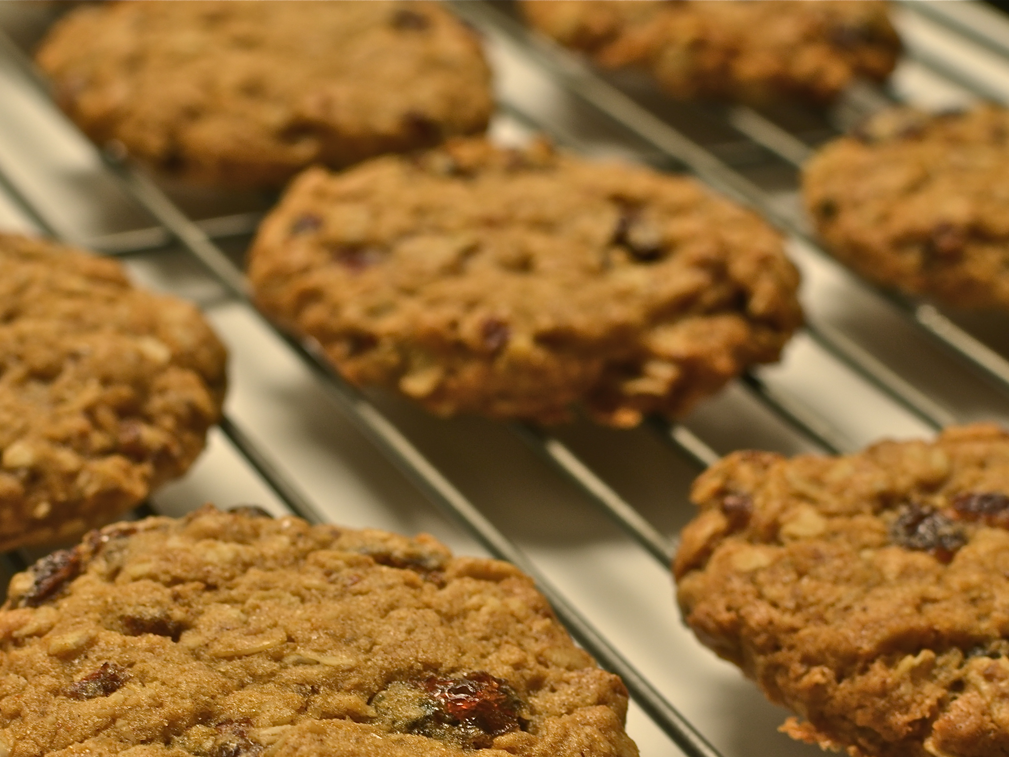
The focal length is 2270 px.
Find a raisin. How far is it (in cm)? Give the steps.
Position in the image: (474, 701)
Edge pixels: (421, 685), (520, 716)
Apparent span = sqrt((520 - 421)^2 + (716 - 685)^2) = 104 px
Real span: about 1.1 cm
Distance from the camera = focal length * real span / apparent span = 2270 * 1.1 / 104 = 24.0 cm
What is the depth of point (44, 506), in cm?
27.0
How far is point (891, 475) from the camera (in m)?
0.280
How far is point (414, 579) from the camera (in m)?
0.261
